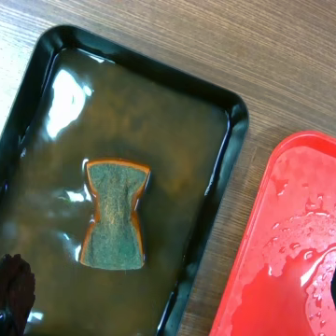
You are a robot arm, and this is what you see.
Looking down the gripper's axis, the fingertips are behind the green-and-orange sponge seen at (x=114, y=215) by 14.3 cm.
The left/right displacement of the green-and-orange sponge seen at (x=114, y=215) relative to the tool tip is 5.6 cm left.
